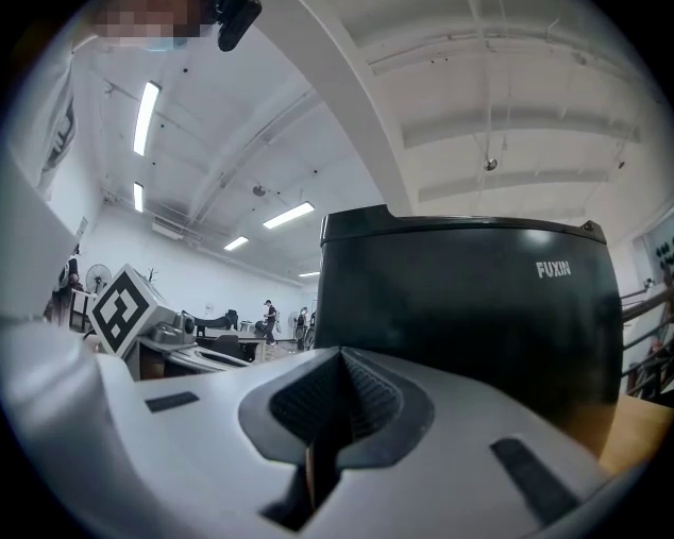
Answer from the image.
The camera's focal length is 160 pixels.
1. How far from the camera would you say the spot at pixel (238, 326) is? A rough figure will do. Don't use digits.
five hundred thirty-one centimetres
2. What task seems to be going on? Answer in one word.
Grasping
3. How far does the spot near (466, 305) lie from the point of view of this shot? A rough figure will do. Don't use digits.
nine centimetres
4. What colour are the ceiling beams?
The ceiling beams are white.
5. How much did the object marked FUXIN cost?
The photo doesn't show what it cost, so I can't tell.
